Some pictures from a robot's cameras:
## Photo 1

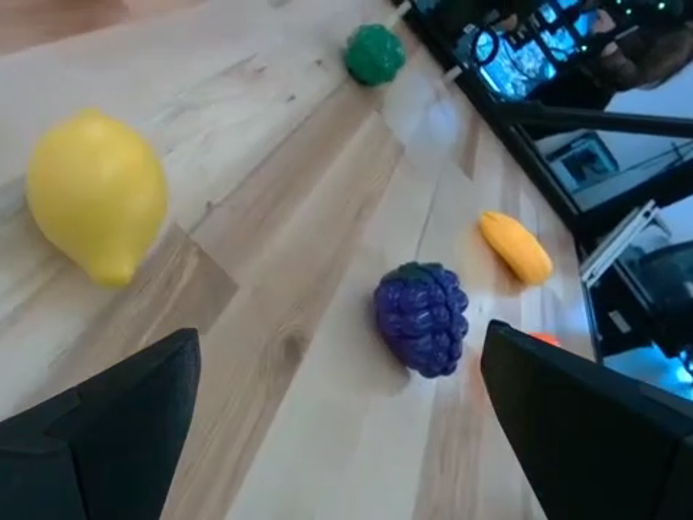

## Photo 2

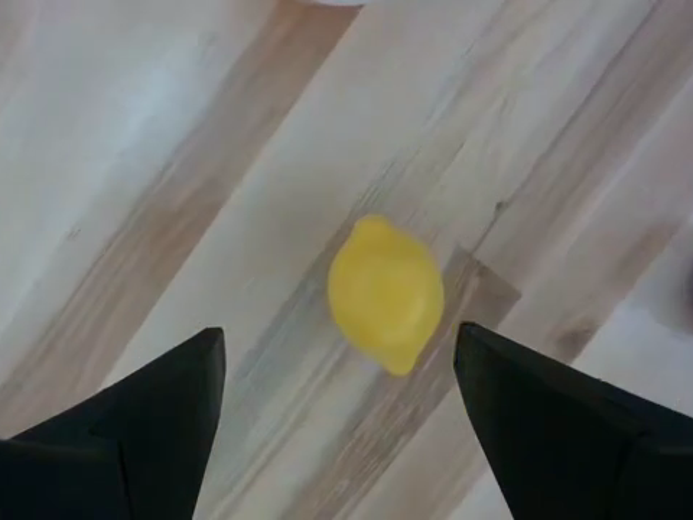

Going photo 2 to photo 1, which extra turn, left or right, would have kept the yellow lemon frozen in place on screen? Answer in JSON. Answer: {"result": "left"}
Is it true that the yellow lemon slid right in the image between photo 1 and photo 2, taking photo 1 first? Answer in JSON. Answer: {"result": "yes"}
